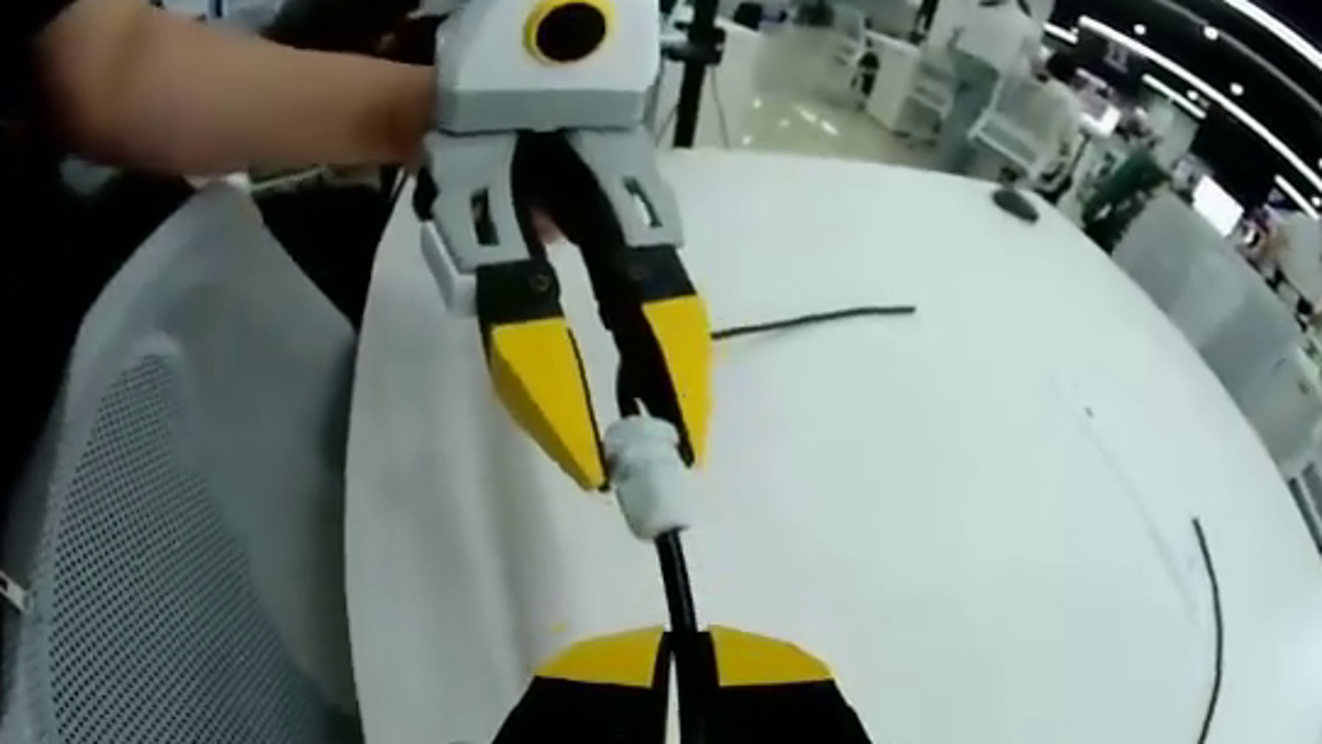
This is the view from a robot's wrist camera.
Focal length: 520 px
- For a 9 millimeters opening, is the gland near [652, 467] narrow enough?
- no
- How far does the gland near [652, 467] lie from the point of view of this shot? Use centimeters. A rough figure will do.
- approximately 13 centimeters
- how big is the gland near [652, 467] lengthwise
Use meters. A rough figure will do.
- approximately 0.03 meters
